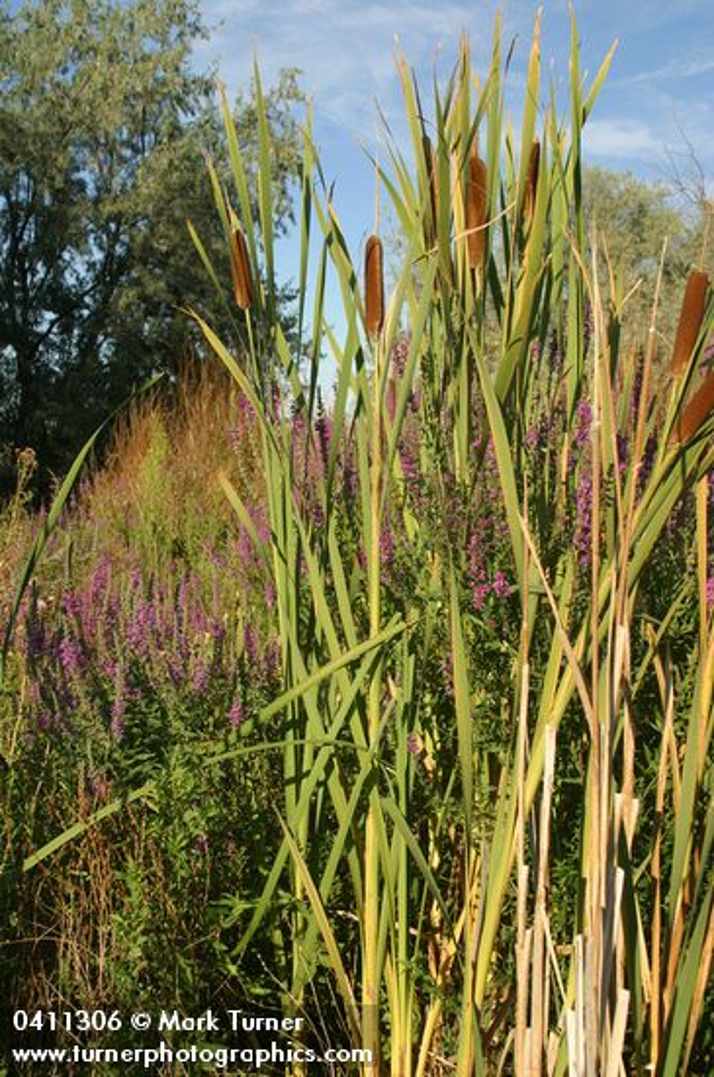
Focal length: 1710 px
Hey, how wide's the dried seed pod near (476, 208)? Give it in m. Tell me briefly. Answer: About 0.03 meters, judging by the image.
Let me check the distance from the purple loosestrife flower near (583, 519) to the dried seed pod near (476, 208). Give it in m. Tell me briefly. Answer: Around 0.53 meters.
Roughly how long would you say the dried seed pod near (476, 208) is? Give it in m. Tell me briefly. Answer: Somewhere around 0.18 meters.
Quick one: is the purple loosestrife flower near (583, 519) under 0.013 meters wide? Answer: nope
